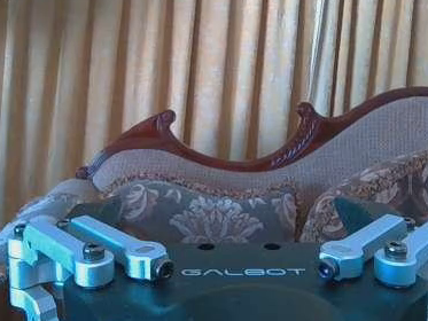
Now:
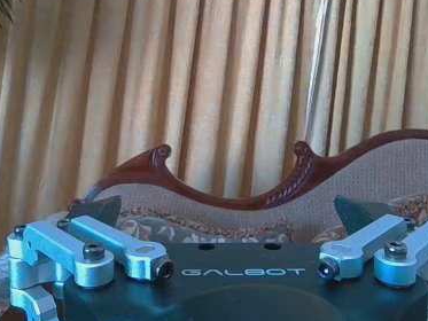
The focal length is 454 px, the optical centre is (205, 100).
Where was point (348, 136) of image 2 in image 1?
[352, 96]
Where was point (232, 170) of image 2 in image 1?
[237, 132]
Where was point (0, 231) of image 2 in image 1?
[11, 200]
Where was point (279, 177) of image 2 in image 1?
[284, 138]
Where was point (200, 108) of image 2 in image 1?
[203, 73]
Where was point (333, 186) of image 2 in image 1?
[337, 146]
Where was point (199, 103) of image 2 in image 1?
[202, 68]
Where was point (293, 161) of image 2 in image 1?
[297, 122]
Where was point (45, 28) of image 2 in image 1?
out of view
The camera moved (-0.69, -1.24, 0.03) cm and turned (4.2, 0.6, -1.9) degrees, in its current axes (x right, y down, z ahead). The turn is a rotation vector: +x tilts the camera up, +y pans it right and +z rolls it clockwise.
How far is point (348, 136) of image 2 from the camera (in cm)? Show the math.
In image 1: (352, 96)
Lens distortion: small
Without the rotation = (352, 96) rotated by (-4.2, -0.6, 1.9) degrees = (347, 134)
Shift in y = 134 - 136 = -2 px, too small to triangulate
Estimated depth: about 241.9 cm
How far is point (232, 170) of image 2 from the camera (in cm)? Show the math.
In image 1: (237, 132)
Lens distortion: small
Without the rotation = (237, 132) rotated by (-4.2, -0.6, 1.9) degrees = (231, 167)
Shift in y = 167 - 170 = -3 px, too small to triangulate
Estimated depth: about 236.4 cm
